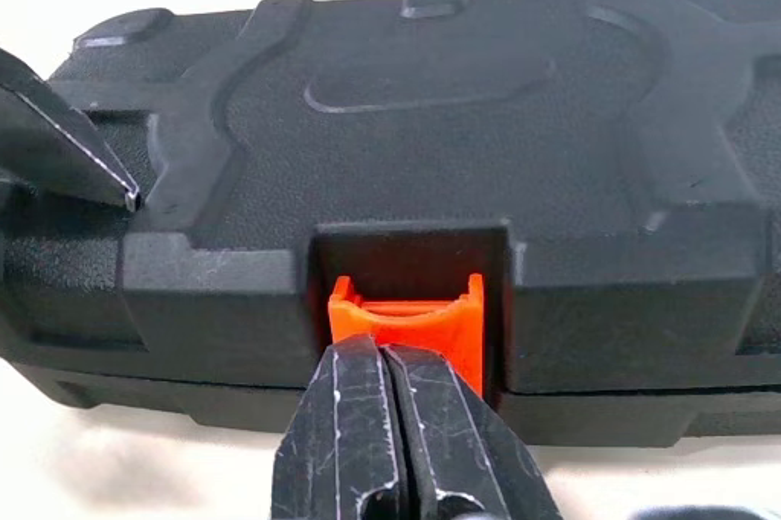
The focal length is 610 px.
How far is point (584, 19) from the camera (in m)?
0.148
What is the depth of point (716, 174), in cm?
10.3
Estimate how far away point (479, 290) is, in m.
0.106
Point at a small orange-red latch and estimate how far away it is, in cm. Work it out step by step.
Pixel: (401, 316)
Endpoints: (331, 333), (484, 333)
Apparent span = 484 − 331 = 153 px
Physical span ≈ 2.7 cm
Depth = focal length × physical span ÷ apparent span = 610 × 2.7 ÷ 153 = 10.8 cm
